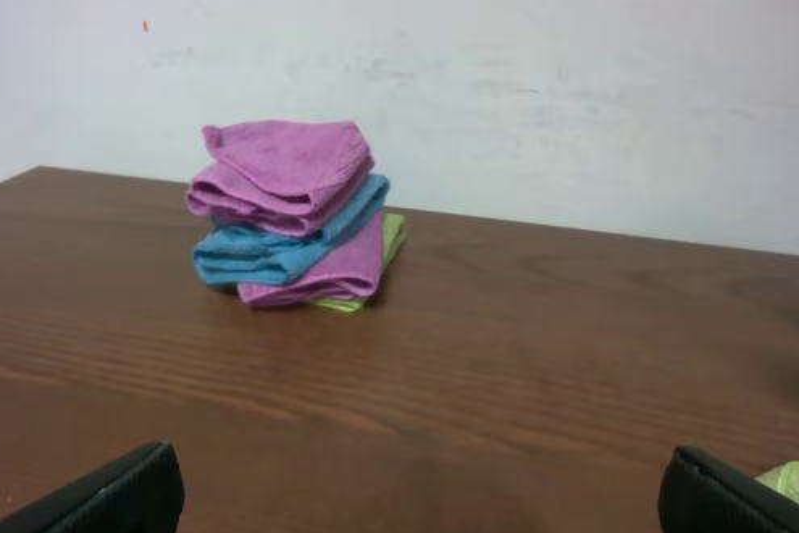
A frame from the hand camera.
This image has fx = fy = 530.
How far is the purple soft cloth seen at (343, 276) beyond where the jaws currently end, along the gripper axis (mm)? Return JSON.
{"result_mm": 299}
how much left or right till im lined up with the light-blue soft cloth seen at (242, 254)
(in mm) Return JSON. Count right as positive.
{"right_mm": -134}
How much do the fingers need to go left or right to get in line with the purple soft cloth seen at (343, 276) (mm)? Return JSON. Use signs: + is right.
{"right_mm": -57}
